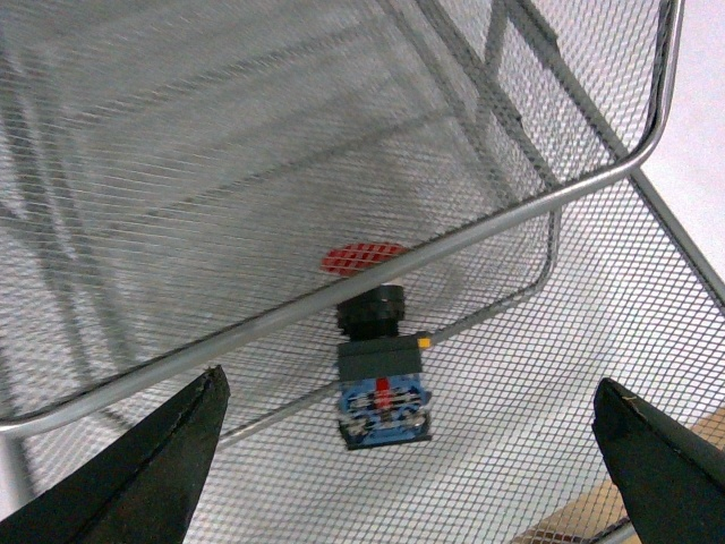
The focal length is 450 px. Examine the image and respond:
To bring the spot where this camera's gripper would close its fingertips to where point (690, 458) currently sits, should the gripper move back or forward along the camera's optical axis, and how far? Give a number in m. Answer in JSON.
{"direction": "back", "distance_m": 0.027}

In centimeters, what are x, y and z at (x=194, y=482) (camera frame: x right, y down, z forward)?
(-3.3, 3.9, 8.7)

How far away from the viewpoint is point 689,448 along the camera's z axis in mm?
77

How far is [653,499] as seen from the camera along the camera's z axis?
82 millimetres

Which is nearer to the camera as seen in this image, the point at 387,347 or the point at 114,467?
the point at 114,467

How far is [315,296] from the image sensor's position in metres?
0.15

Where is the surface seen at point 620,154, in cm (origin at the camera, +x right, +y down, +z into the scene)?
(8.8, -4.2, 15.3)

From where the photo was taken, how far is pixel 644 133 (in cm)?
14.5

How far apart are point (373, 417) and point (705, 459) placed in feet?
0.37

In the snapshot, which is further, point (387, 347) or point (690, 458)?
point (387, 347)

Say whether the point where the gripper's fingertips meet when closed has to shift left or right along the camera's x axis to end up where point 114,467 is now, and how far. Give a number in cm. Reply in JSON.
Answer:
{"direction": "left", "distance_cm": 4.7}

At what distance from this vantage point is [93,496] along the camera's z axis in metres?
0.06

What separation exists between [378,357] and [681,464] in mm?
109

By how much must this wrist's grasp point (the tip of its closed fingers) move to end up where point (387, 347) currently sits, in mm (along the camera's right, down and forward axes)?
(1, 5, 72)

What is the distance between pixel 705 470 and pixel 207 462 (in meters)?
0.09

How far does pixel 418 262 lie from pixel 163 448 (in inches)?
4.22

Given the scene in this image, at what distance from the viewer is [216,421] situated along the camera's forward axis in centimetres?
9.6

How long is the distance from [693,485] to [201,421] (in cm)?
8.7

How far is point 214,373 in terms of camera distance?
0.10 m

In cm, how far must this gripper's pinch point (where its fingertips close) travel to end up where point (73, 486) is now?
6.3

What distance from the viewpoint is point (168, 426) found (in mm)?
79

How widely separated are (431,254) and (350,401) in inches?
2.51

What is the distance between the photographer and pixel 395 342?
0.571 feet

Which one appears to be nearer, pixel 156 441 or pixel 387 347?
pixel 156 441

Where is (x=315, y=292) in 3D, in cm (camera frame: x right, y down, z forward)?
(-1.6, 0.5, 15.4)
